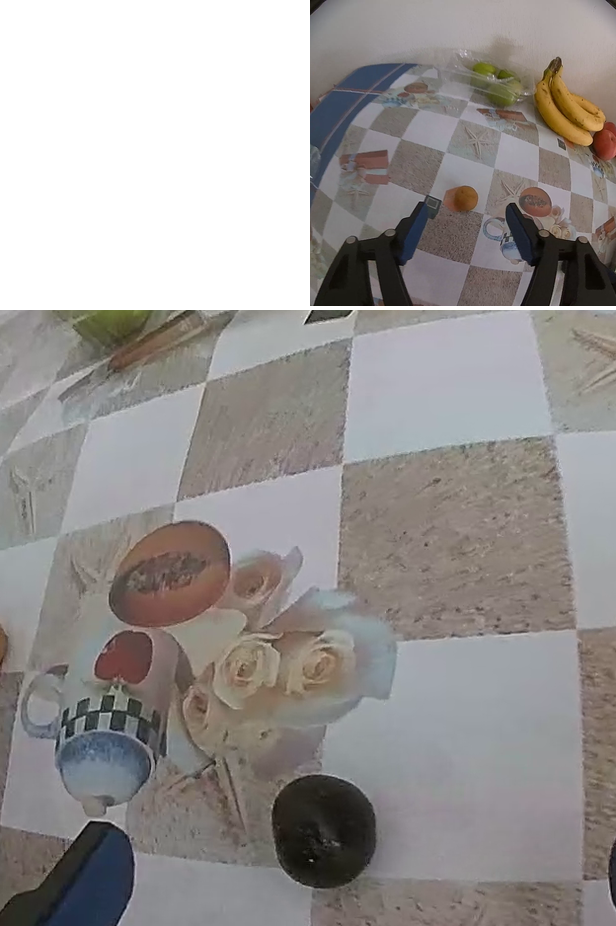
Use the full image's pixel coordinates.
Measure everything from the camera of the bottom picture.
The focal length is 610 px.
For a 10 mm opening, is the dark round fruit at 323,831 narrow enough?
Nope
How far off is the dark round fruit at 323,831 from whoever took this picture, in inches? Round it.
~5 in
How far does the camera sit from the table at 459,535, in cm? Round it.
~17 cm
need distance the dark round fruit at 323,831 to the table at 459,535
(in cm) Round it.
~9 cm
